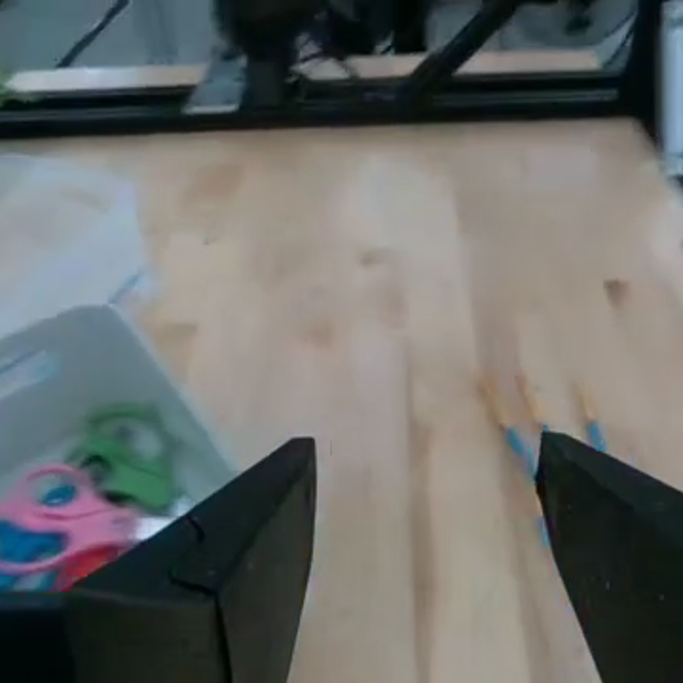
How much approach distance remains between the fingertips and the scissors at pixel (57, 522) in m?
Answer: Roughly 0.151 m ahead of the tips.
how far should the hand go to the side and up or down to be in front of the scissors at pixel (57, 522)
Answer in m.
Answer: Shift 0.159 m left and 0.124 m down.
